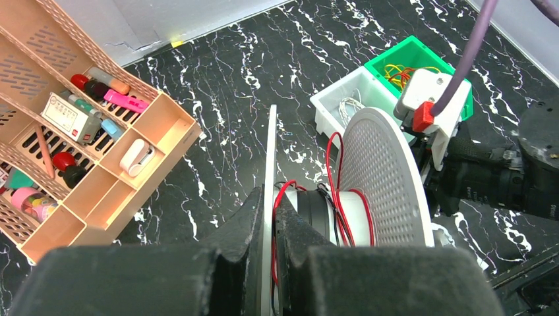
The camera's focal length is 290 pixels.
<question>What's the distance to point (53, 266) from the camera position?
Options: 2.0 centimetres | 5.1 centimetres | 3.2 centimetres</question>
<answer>3.2 centimetres</answer>
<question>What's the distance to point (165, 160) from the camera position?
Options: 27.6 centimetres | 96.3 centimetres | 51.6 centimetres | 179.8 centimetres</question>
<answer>51.6 centimetres</answer>
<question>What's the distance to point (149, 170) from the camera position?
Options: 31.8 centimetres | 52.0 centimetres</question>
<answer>52.0 centimetres</answer>
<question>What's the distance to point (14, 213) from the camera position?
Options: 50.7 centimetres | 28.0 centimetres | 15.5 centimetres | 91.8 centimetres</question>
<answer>50.7 centimetres</answer>
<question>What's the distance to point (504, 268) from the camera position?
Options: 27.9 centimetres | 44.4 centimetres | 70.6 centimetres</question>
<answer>44.4 centimetres</answer>
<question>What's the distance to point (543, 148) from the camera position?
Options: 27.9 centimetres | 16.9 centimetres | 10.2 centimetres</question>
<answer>16.9 centimetres</answer>
